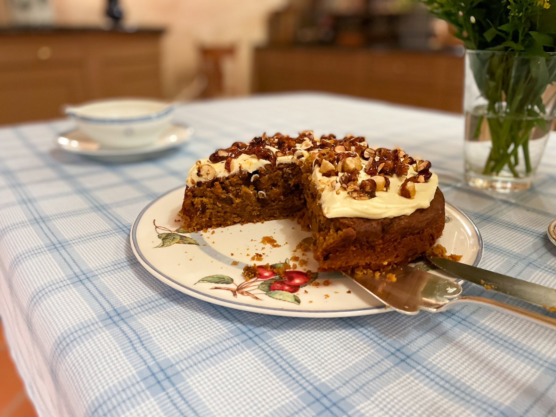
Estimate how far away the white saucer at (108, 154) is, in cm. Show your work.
Endpoints: (55, 141), (193, 134)
Real span ≈ 19.4 cm
Apparent span = √((193 − 55)² + (141 − 134)²) = 138 px
Focal length ≈ 430 px
Distance = focal length × real span / apparent span = 430 × 19.4 / 138 = 60.4 cm
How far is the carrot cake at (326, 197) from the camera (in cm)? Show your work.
Endpoints: (196, 162), (440, 235)
Real span ≈ 22.7 cm
Apparent span = √((440 − 196)² + (235 − 162)²) = 255 px
Distance = focal length × real span / apparent span = 430 × 22.7 / 255 = 38.3 cm
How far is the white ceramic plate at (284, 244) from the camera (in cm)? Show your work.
Endpoints: (129, 242), (477, 264)
Real span ≈ 27.0 cm
Apparent span = √((477 − 129)² + (264 − 242)²) = 349 px
Distance = focal length × real span / apparent span = 430 × 27.0 / 349 = 33.3 cm
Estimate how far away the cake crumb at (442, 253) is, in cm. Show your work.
Endpoints: (428, 249), (462, 256)
Real span ≈ 2.7 cm
Apparent span = √((462 − 428)² + (256 − 249)²) = 35 px
Distance = focal length × real span / apparent span = 430 × 2.7 / 35 = 33.2 cm
